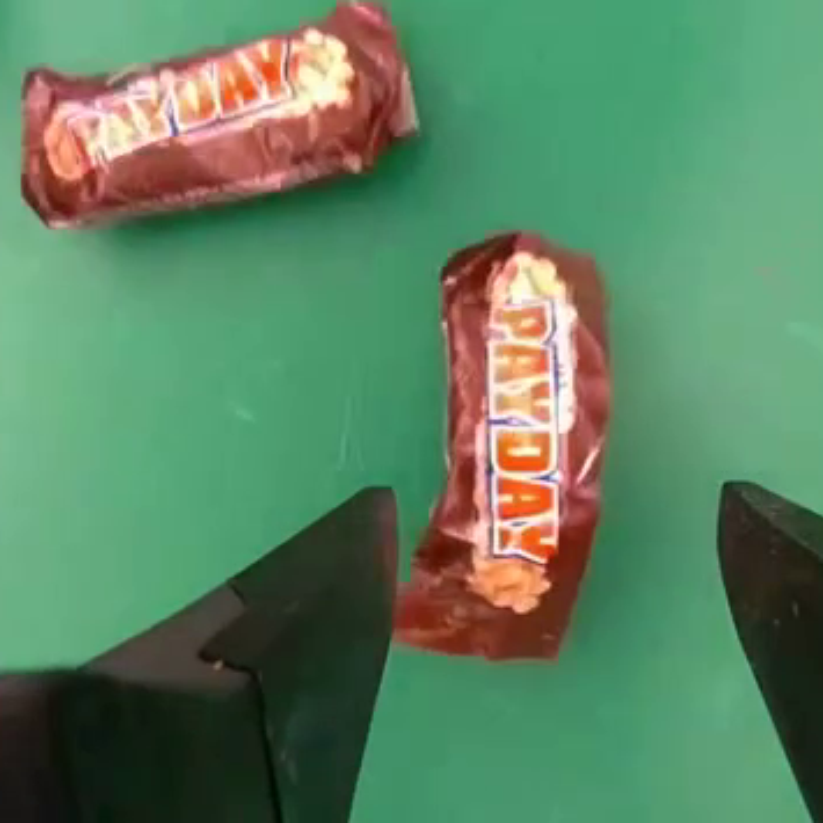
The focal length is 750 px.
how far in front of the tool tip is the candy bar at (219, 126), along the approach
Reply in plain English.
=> Measured along the approach axis, the fingertips are short of the candy bar at (219, 126) by 8.7 centimeters.
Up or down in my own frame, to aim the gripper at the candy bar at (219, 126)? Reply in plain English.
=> In the tool frame, the vertical direction toward the candy bar at (219, 126) is up.
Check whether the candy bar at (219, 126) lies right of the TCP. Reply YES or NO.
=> NO
